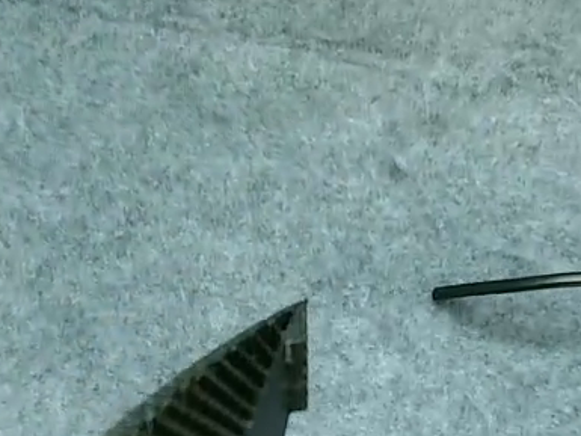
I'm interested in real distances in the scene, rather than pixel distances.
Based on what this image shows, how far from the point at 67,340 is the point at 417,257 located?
14.2 centimetres

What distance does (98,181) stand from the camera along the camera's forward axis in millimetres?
277

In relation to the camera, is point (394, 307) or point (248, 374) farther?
point (394, 307)

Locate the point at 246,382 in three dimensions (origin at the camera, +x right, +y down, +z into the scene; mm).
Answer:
(-7, 26, 110)

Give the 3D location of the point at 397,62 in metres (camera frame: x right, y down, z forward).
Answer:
(0.040, -0.058, 0.254)

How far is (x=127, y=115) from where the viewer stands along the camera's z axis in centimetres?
27.6

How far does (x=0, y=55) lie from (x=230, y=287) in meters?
0.134

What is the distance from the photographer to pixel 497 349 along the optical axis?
24.8 centimetres

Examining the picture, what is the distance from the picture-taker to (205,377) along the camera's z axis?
10.9cm

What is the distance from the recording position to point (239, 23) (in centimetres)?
26.7

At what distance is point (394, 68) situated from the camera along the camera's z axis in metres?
0.255

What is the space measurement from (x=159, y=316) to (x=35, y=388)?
0.195 feet

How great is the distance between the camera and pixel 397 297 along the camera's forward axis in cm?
25.4

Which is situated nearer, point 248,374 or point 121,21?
point 248,374

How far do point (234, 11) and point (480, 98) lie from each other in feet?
0.329

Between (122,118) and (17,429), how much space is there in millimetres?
132

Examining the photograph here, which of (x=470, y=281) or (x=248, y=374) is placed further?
(x=470, y=281)

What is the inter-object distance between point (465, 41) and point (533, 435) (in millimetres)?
146

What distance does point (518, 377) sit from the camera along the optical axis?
24.6cm

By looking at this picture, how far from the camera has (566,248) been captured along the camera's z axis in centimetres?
24.3

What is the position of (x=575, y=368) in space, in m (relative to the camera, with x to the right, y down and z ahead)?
(0.103, 0.054, 0.243)
